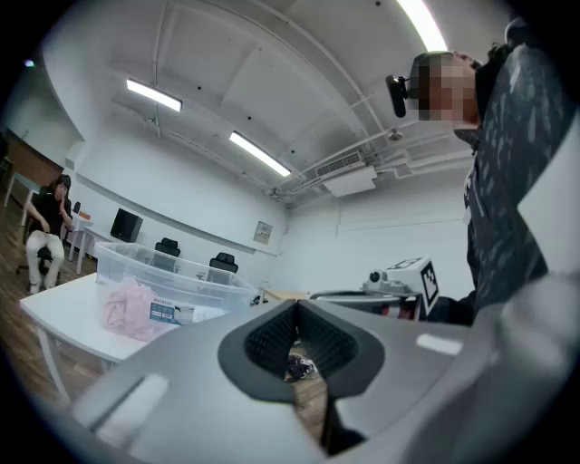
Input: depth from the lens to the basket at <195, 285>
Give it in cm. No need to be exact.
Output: 39 cm.
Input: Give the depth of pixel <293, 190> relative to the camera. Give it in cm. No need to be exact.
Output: 328 cm.
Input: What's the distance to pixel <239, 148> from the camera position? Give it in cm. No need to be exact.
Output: 255 cm.
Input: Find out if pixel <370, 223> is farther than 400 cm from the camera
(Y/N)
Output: N.
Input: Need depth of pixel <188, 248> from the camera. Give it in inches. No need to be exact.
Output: 98 in.
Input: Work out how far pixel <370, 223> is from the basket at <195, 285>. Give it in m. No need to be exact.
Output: 2.51 m.
